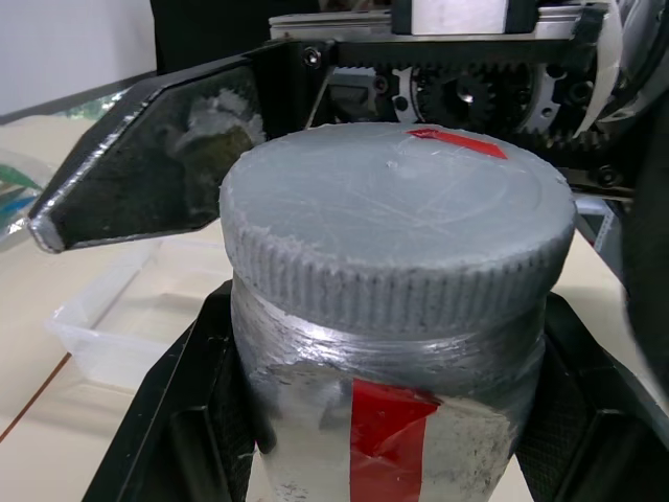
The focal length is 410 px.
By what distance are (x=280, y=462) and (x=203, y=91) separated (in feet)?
0.21

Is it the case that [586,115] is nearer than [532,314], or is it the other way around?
[532,314]

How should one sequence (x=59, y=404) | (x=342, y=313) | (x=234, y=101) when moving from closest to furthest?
(x=342, y=313) → (x=234, y=101) → (x=59, y=404)

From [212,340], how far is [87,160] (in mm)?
32

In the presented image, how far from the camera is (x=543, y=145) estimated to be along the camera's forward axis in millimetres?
95

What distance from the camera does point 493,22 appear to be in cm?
7.7

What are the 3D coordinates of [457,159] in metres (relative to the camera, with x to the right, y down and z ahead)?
(0.019, -0.015, 0.064)

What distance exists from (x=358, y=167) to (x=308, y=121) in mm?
40

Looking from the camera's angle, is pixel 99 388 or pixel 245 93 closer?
pixel 245 93

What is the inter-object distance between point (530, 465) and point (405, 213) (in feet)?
0.17

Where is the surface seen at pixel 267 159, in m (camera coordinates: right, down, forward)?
(-0.010, -0.014, 0.063)

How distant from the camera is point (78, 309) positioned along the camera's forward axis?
0.26 m

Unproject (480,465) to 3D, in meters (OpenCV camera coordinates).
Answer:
(0.023, 0.034, 0.065)

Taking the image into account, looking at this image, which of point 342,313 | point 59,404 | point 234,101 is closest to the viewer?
point 342,313

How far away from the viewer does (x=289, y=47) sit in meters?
0.09

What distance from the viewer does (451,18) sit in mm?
78

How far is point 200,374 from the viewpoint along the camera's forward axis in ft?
0.20

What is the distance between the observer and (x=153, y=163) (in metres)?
0.06

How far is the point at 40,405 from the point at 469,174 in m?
0.26

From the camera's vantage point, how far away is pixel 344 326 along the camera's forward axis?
53mm

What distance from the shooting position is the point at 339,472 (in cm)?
6.4

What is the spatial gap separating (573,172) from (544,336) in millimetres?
50
